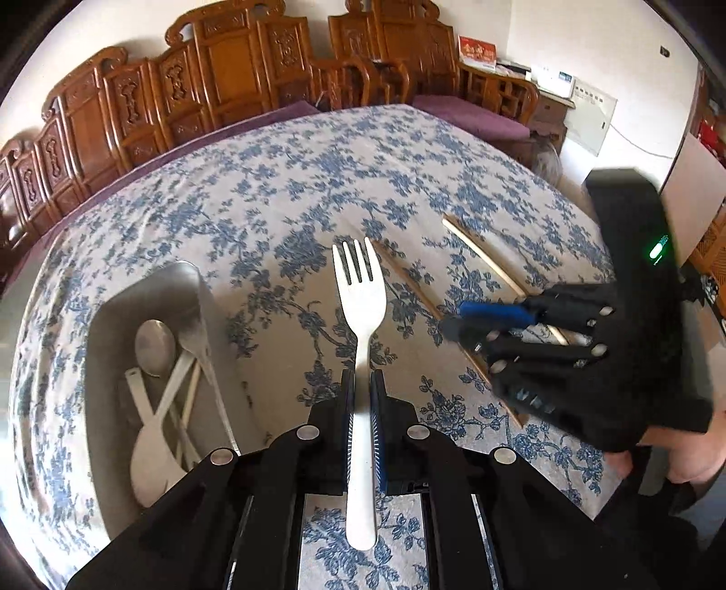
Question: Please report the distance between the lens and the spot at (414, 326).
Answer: Looks like 21.4 centimeters.

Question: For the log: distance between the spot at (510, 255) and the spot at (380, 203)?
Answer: It's about 15.8 centimeters.

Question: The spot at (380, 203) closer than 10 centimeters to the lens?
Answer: no

